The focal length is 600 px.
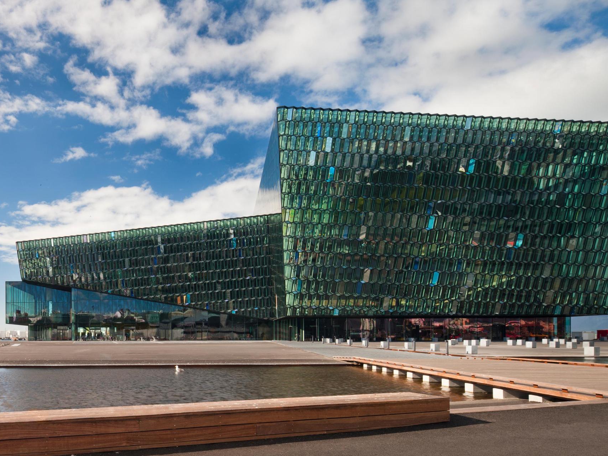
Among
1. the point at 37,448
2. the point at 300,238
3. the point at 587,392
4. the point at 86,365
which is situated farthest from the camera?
the point at 300,238

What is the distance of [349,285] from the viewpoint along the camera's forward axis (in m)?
68.0

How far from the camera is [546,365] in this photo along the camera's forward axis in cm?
2160

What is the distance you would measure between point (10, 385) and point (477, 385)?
15.5 meters

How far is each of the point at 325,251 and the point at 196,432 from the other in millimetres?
59283

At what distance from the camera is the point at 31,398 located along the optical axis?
17.2m

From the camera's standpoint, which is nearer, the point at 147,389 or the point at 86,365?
the point at 147,389

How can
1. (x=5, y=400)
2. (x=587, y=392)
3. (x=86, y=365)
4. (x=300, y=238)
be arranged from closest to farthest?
(x=587, y=392) → (x=5, y=400) → (x=86, y=365) → (x=300, y=238)

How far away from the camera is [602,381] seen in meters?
15.7

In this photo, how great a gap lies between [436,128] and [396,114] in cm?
495

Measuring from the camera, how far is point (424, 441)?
8646mm

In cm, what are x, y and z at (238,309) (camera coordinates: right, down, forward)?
(-865, 1070, 7964)

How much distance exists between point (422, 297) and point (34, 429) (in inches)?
2542

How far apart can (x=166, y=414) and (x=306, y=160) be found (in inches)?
2339

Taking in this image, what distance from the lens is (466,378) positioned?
57.4 feet

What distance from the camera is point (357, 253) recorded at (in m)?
68.1

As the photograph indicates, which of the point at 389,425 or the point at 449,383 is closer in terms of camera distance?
the point at 389,425

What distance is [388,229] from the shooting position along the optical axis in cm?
6861

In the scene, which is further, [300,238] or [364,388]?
[300,238]

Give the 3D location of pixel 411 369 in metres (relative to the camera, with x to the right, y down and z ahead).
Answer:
(3.95, 5.19, 22.12)

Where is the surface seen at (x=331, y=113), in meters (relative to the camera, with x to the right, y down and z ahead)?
(3.06, -12.81, 67.25)

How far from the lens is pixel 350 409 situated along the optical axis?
30.6 ft

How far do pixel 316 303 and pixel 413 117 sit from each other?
78.5 feet
